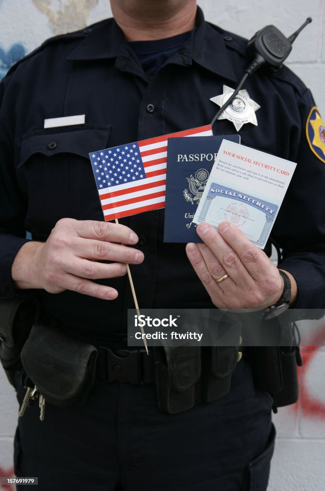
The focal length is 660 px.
depth from camera for the blue passport booklet @ (188,182)
Roughly is fine. Don't use digits. Seven hundred eighty millimetres
Which is nearer in depth, the social security card @ (245,190) or the police radio @ (264,54)? The social security card
How far does the camera sit from the belt pouch @ (220,356)? Roughly is fine. Don't use digits. Eight hundred sixty-one millimetres
distance from camera to the handcuff pouch @ (59,365)? Roughly is fine. Don't use digits. Eight hundred fifty-nine millimetres
Find the depth of the wooden flag stick @ (134,298). Roughly is fine. Don't use digits. Eight hundred five millimetres
depth of point (88,251)
Roughly is fine. Don't use digits. Seven hundred sixty-nine millimetres
